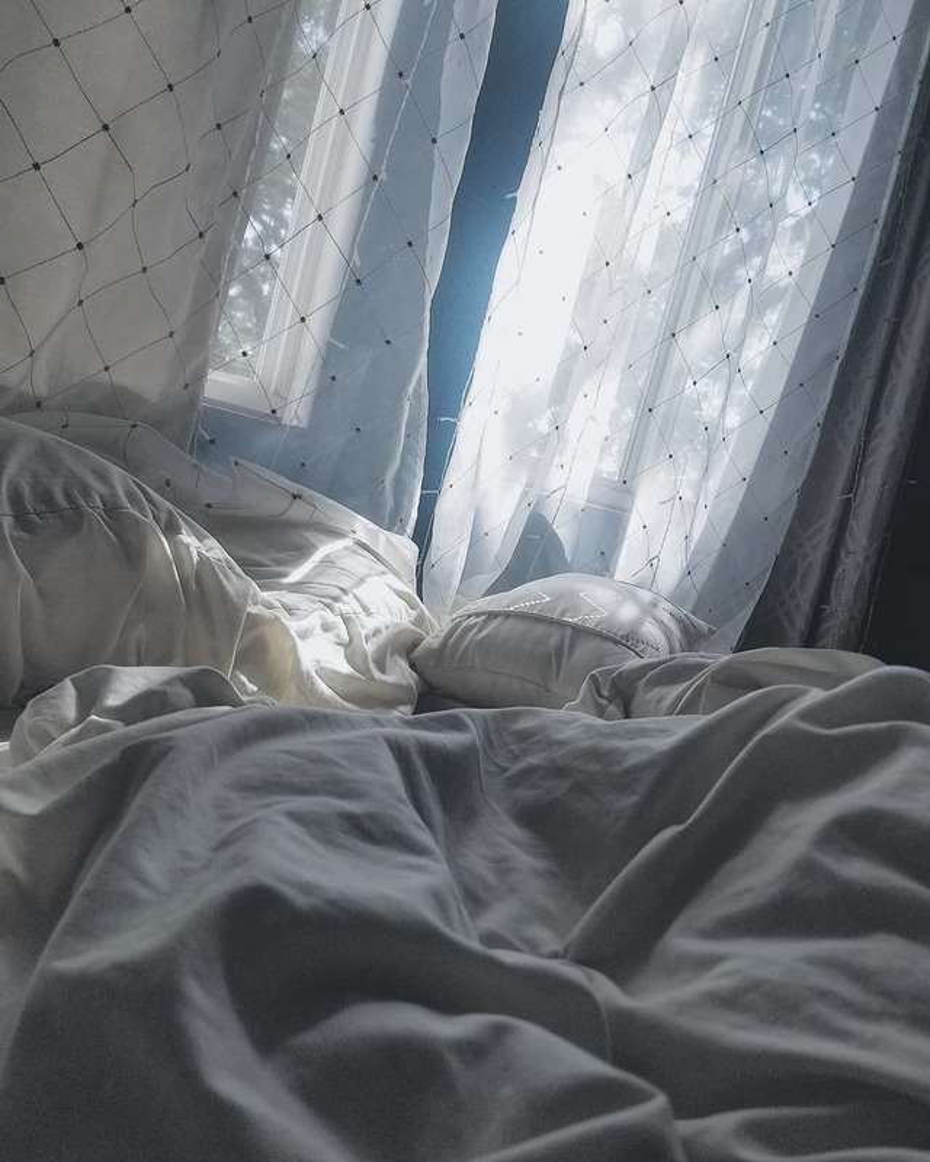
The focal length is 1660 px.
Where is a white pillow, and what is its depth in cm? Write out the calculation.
Location: (550, 641)
Opposite edges: (416, 667), (709, 626)
Size in pixels = √((709 - 416)² + (667 - 626)²) = 296 px
True size ≈ 45.0 cm
Depth = focal length × true size / size in pixels = 1660 × 45.0 / 296 = 252.4 cm
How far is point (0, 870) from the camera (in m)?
1.53
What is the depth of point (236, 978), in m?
1.41
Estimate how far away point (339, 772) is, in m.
1.61
